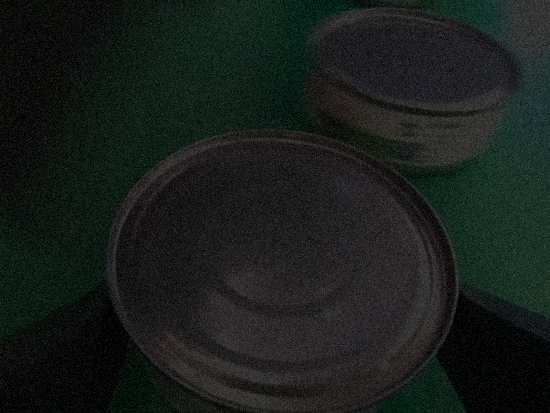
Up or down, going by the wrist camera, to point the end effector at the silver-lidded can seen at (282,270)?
Up

